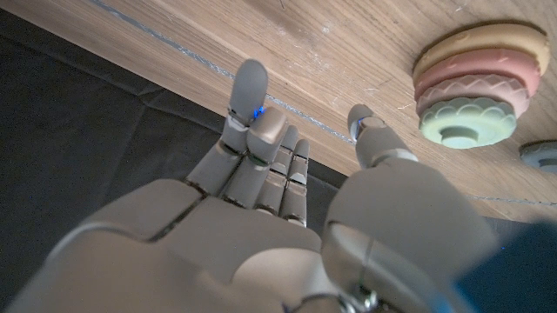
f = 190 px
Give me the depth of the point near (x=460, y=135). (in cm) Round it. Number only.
17

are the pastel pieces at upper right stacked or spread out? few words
stacked together

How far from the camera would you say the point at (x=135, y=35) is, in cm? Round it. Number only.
34

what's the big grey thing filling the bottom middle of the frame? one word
hand

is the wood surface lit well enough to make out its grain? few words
yes, well lit

